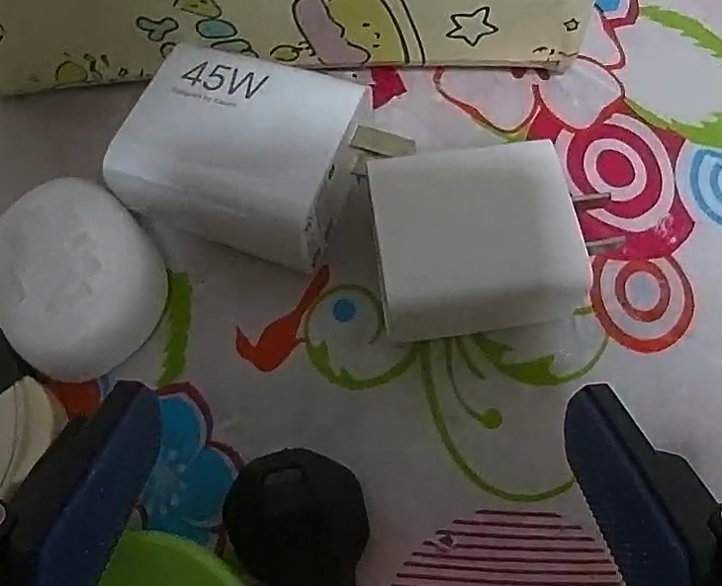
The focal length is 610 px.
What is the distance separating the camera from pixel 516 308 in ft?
0.42

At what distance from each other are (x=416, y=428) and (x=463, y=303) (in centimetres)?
3.3

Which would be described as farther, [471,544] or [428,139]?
[428,139]

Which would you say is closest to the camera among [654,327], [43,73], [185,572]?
[185,572]

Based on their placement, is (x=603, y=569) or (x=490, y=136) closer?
(x=603, y=569)

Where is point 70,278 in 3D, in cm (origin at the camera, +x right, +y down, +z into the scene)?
(-7.0, -0.2, 13.6)

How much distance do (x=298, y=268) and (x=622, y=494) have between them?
9.1cm

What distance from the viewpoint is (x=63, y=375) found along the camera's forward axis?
0.14 metres

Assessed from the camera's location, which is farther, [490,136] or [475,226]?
[490,136]

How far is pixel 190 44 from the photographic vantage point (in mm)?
148

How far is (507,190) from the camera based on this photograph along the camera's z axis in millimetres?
131

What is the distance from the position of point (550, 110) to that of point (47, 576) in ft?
0.55

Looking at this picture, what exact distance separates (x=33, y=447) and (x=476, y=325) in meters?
0.11

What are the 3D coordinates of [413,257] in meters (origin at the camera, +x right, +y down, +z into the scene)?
(0.011, -0.007, 0.127)

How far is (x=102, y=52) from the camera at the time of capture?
0.16 meters

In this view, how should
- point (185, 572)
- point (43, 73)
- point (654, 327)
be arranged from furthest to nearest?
point (43, 73) → point (654, 327) → point (185, 572)

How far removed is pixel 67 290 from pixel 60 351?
1.5 cm

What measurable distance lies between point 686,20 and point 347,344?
166mm

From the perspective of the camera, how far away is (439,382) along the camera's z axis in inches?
5.56

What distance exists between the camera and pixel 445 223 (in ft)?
0.42

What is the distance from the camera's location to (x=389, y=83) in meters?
0.17

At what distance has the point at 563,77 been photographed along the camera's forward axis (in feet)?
0.56

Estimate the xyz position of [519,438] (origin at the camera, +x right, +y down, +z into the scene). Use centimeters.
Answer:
(3.7, 3.4, 13.6)
